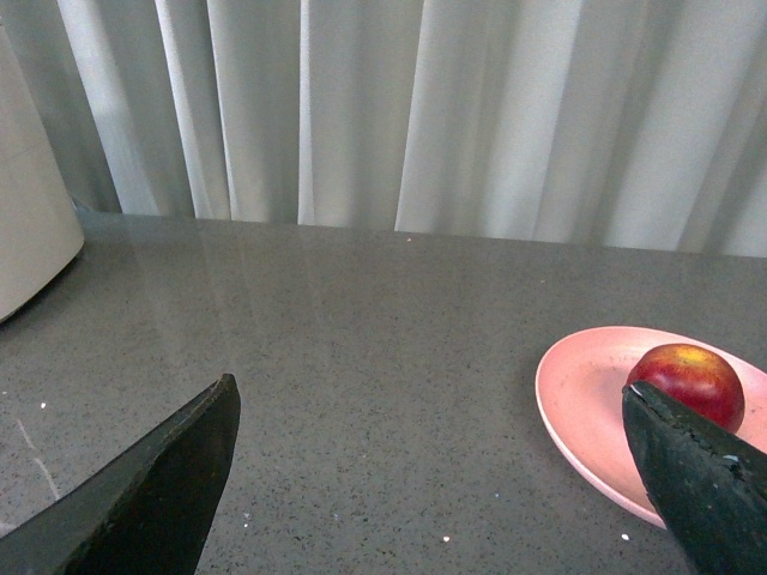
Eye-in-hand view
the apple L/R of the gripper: right
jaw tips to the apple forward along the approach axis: 8.0 in
